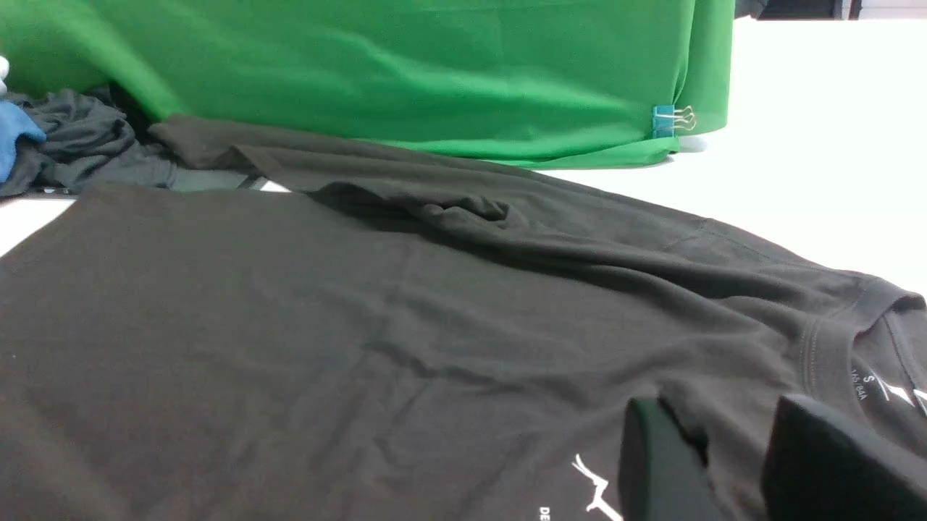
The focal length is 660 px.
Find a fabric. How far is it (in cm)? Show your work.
Position in the image: (516, 82)
Opposite edges: (14, 83), (728, 83)
Size in pixels = 728 − 14 = 714 px
True size ≈ 76.4 cm
Depth = focal length × true size ÷ size in pixels = 660 × 76.4 ÷ 714 = 70.6 cm
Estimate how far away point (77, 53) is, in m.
0.696
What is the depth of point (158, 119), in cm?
72.3
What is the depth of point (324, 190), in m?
0.619
